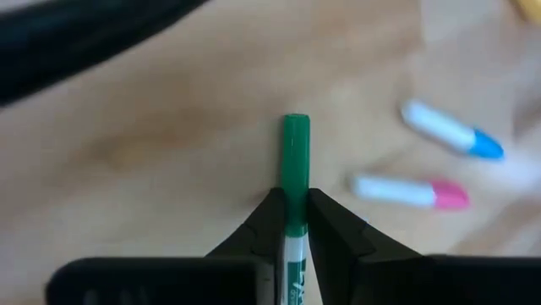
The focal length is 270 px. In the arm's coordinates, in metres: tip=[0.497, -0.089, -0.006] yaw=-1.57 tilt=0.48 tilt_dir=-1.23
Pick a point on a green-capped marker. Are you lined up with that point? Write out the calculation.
Green-capped marker: pixel (295, 161)
Spot straight below the gripper: (295, 201)
Offset right in the picture ≈ -0.004 m
Offset up in the picture ≈ 0.018 m
Picture right, in the arm's axes = (cos(yaw), sin(yaw)) = (cos(-1.57), sin(-1.57)) = (0.001, -1.000)
Picture up, in the arm's axes = (-sin(yaw), cos(yaw)) = (1.000, 0.001)
Move = offset right · picture right + offset up · picture up = -0.004 · (0.001, -1.000) + 0.018 · (1.000, 0.001) = (0.018, 0.004) m
Target = tip + move = (0.497, -0.089) + (0.018, 0.004) = (0.515, -0.085) m
Length of the move = √(0.018² + 0.004²) = 0.018 m
Lined up (within 0.02 m)? 0.018 < 0.02, so yes
